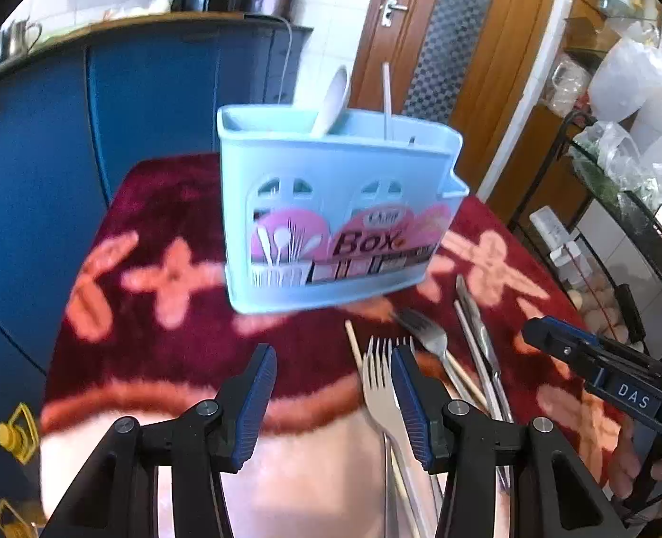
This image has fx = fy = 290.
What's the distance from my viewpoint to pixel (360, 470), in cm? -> About 14 centimeters
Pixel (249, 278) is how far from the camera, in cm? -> About 20 centimeters
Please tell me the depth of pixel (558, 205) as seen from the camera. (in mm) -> About 701 millimeters
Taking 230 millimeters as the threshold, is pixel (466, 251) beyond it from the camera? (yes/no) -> Yes
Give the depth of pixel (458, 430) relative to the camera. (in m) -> About 0.07 meters
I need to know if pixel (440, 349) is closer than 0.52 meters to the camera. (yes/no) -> Yes
